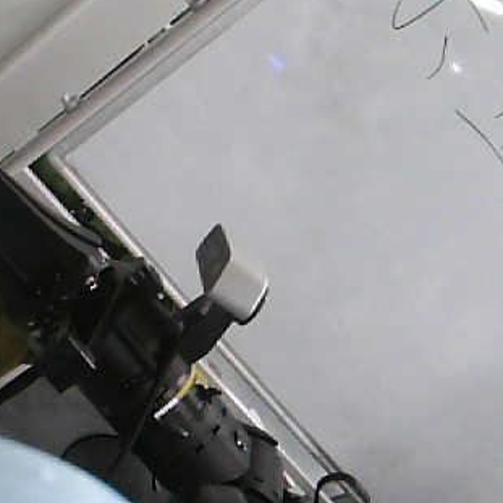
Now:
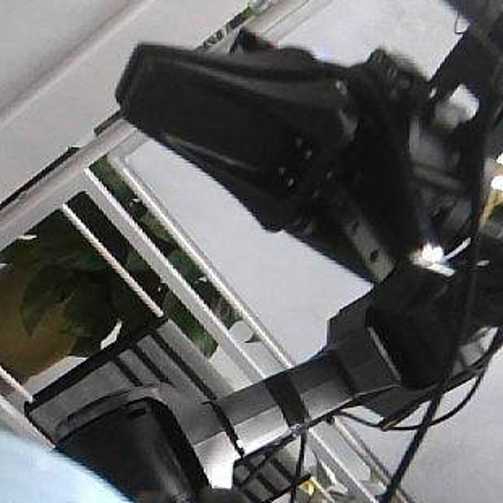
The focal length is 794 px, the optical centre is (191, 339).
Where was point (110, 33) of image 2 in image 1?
[53, 31]
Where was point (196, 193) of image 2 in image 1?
[140, 192]
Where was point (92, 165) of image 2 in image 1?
[32, 165]
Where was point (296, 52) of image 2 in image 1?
moved
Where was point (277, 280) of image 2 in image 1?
hidden
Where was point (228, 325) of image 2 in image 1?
hidden
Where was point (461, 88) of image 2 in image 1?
moved
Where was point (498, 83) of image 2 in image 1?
moved
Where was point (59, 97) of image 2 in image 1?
[1, 98]
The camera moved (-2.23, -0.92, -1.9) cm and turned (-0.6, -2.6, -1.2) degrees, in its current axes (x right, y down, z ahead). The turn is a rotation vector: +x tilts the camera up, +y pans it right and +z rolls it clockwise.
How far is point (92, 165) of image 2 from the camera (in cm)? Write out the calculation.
Match in image 1: (32, 165)
Lens distortion: small
With the camera's turn undone = (32, 165) rotated by (0.6, 2.6, 1.2) degrees = (73, 155)
Parallax in x = 73 − 92 = -19 px
Pixels from centre = 73 − 191 = -118 px
Depth = (focal length × move right − pixels from centre × move ahead) ÷ parallax = (794 × (-2.23) − (-118) × (-1.9)) ÷ (-19) = (-1770.62 − 224.2) ÷ (-19) = -1994.82 ÷ (-19) = 105.0 cm
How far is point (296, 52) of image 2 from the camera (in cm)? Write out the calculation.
Match in image 1: it moved, so can't triangulate
Depth ≈ 31.8 cm
